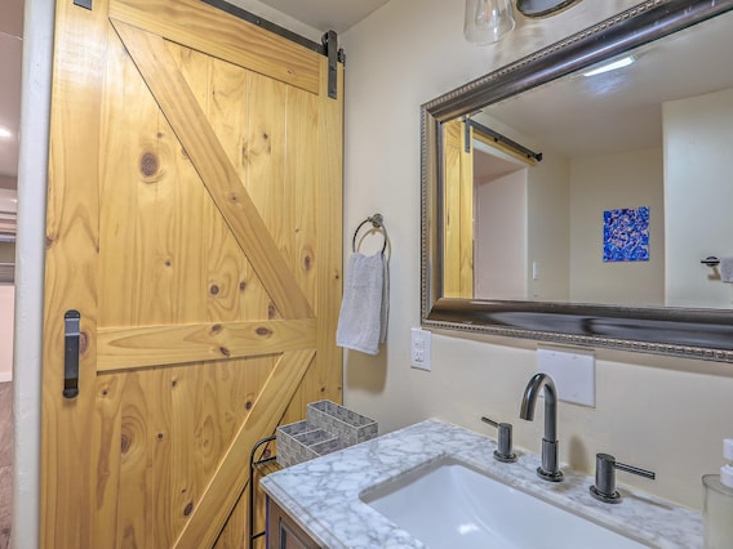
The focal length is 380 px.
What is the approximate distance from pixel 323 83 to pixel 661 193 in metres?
1.27

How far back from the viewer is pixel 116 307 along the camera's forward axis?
1095 millimetres

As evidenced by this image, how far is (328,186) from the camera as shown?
1583mm

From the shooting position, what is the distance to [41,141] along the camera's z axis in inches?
38.8

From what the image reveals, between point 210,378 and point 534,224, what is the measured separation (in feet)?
3.71

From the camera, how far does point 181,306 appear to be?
1216mm

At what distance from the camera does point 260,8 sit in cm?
144

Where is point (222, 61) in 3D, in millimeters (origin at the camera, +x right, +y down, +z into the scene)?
(-509, -753, 1308)

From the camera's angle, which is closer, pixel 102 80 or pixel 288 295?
pixel 102 80

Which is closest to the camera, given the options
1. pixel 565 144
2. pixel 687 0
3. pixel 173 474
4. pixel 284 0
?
pixel 687 0

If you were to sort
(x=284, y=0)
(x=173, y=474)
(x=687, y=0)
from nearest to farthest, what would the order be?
(x=687, y=0) < (x=173, y=474) < (x=284, y=0)

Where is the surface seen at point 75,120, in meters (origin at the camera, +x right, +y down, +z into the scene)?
(-0.82, -0.43, 1.03)

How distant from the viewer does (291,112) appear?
1.48 metres

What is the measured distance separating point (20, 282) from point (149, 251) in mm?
321

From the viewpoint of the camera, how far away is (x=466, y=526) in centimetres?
89

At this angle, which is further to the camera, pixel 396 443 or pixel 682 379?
pixel 396 443

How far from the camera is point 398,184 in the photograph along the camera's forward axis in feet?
4.57

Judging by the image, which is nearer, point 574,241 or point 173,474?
point 574,241

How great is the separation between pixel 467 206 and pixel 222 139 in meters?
0.87

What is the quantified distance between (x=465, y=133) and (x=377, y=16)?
27.4 inches

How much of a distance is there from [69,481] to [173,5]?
1.47 metres

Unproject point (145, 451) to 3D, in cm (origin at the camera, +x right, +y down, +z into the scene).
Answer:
(-68, 55, 113)

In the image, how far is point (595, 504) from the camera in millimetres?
773
